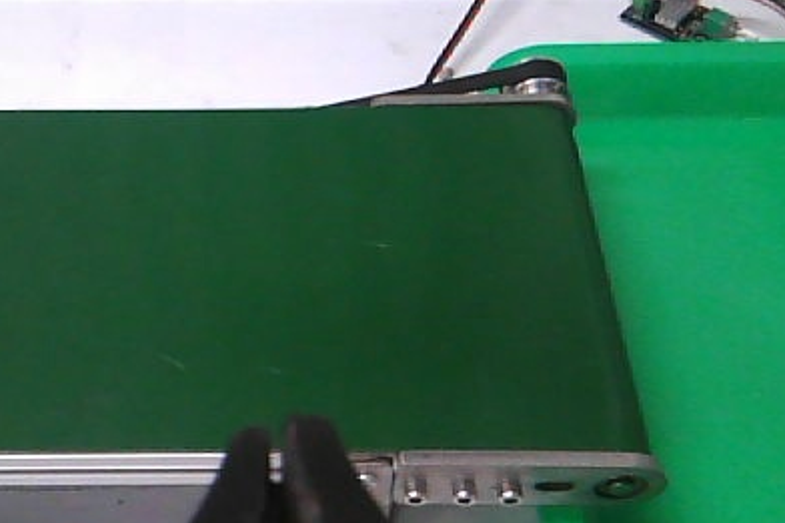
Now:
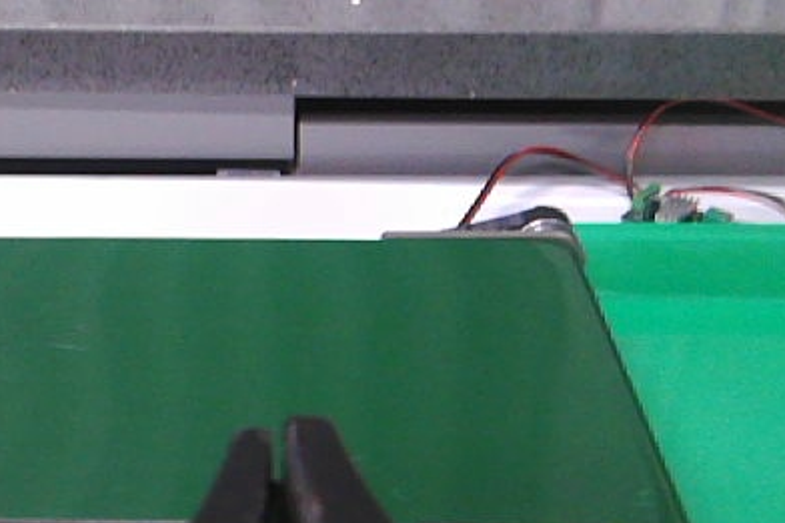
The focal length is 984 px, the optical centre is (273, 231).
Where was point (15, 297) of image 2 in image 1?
[8, 185]
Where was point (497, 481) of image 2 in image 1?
[475, 396]
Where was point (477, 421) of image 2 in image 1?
[460, 328]
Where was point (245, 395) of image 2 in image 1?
[241, 300]
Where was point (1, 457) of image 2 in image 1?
[16, 377]
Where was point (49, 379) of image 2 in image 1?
[52, 285]
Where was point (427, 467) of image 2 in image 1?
[411, 381]
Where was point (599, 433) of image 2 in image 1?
[573, 340]
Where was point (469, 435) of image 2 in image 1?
[452, 344]
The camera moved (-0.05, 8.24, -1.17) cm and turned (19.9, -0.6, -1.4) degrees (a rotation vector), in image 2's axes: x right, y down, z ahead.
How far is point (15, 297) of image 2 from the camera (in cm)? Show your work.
In image 1: (8, 185)
Lens distortion: small
Corrected for the turn = (8, 185) rotated by (-19.9, 0.6, 1.4) degrees = (5, 529)
Parallax in y = 529 - 297 = 232 px
Pixels from centre = 529 - 231 = 298 px
Depth = (focal length * move down - pixels from centre * move ahead) / parallax = (984 * 8.24 - 298 * (-1.17)) / 232 = (8108.16 - (-348.66)) / 232 = 8456.82 / 232 = 36.5 cm
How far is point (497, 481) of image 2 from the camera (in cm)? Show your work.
In image 1: (475, 396)
Lens distortion: small
Corrected for the turn = (475, 396) rotated by (-19.9, 0.6, 1.4) degrees = (504, 793)
Parallax in y = 793 - 481 = 312 px
Pixels from centre = 793 - 231 = 562 px
Depth = (focal length * move down - pixels from centre * move ahead) / parallax = (984 * 8.24 - 562 * (-1.17)) / 312 = (8108.16 - (-657.54)) / 312 = 8765.7 / 312 = 28.1 cm
